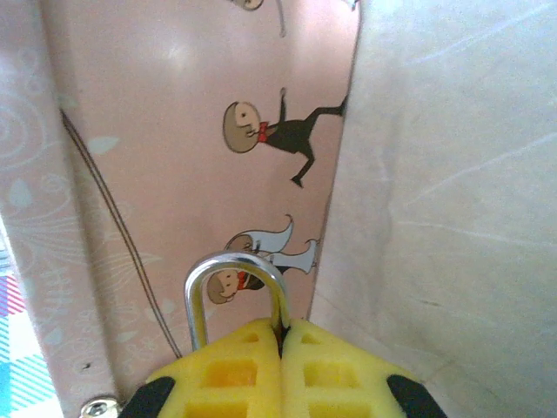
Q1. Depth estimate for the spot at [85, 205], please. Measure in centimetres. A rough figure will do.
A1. 7 cm

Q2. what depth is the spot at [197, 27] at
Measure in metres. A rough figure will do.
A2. 0.07 m

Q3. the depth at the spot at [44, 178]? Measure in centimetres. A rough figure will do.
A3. 7 cm

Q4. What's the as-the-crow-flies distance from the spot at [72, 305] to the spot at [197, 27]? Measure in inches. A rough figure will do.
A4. 3 in

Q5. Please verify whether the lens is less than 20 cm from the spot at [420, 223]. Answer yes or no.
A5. Yes

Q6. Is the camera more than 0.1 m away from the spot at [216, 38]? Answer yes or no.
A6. No

